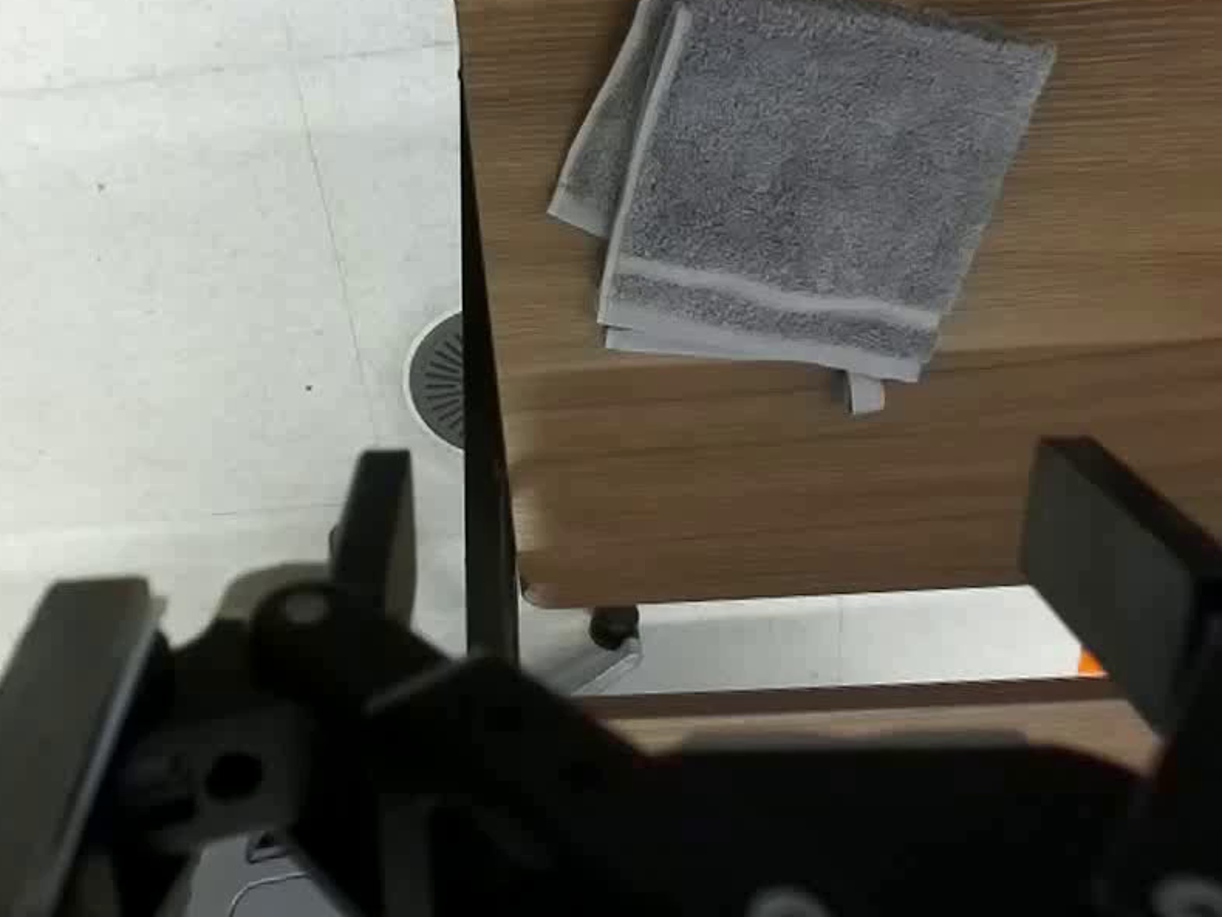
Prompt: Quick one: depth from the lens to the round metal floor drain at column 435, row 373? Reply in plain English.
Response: I'd say 148.5 centimeters.

